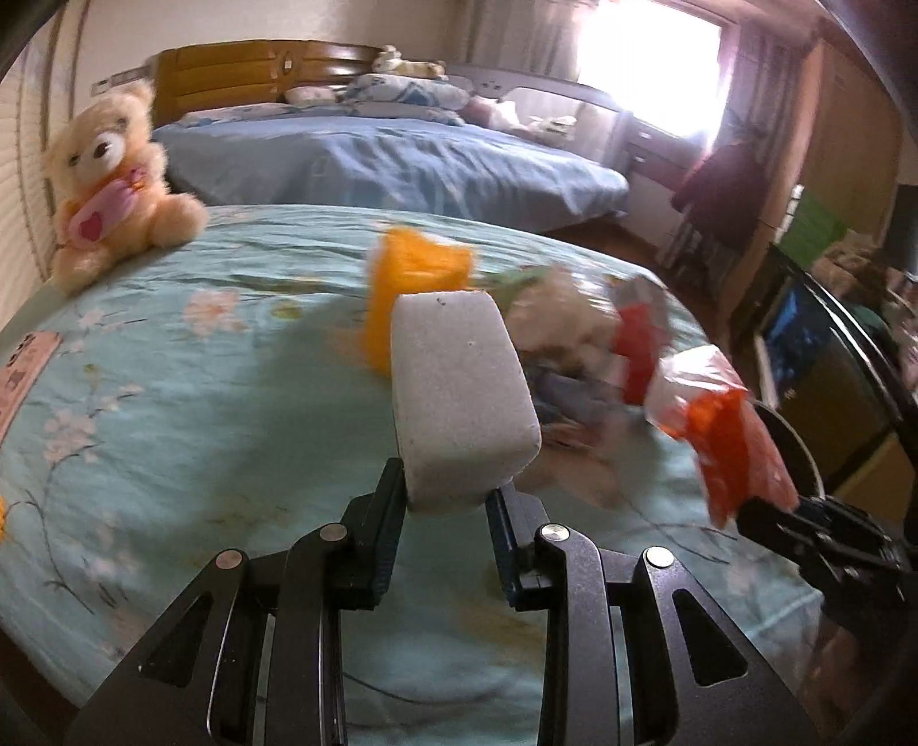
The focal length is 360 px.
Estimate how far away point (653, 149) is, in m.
1.861
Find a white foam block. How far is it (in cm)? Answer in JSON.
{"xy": [466, 426], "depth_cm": 7.2}
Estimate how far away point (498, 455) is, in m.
0.073
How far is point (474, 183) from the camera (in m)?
0.614
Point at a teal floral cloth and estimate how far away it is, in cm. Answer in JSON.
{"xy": [205, 410], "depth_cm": 16.4}
